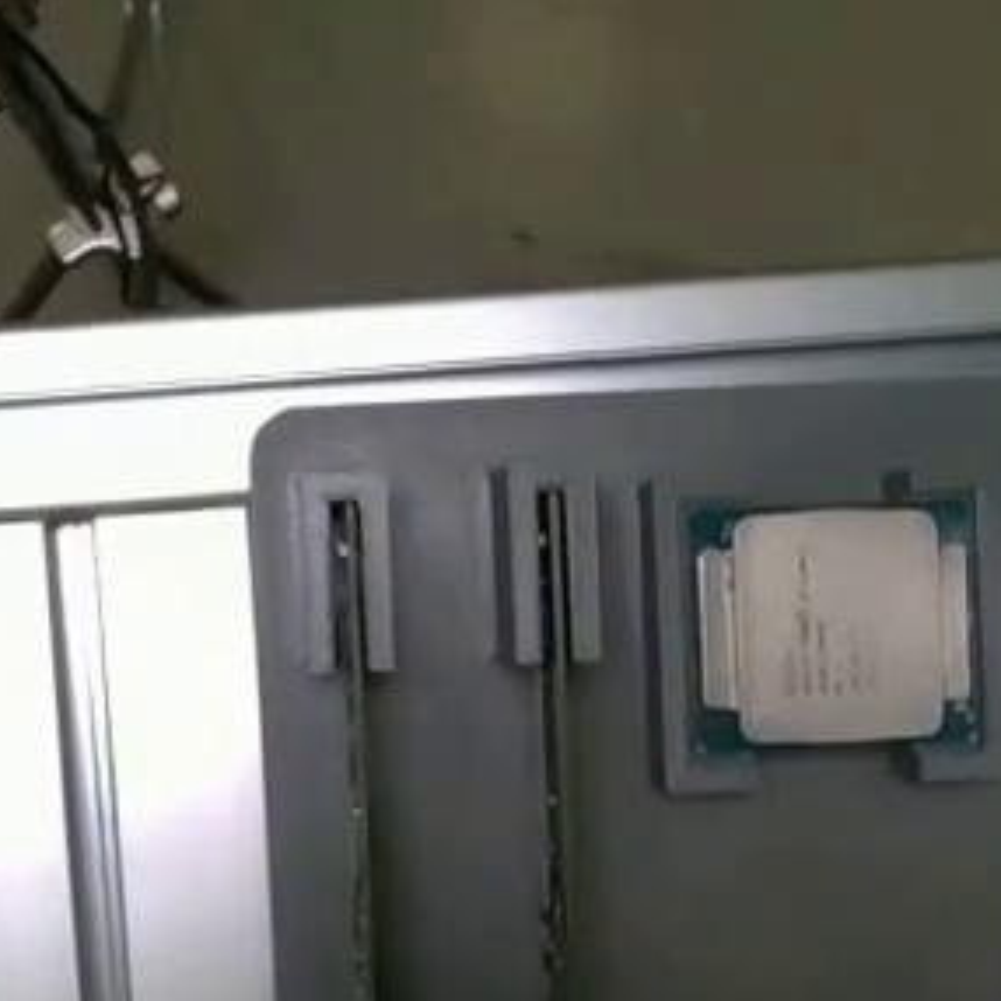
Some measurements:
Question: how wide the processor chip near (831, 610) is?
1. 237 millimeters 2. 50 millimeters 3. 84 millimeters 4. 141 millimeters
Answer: 2. 50 millimeters

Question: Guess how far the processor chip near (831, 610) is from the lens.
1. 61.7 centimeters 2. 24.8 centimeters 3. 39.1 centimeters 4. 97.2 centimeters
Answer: 2. 24.8 centimeters

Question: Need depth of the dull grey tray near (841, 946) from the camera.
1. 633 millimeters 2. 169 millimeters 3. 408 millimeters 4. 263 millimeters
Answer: 4. 263 millimeters

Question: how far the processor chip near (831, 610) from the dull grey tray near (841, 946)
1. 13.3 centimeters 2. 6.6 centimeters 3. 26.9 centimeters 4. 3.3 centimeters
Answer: 2. 6.6 centimeters

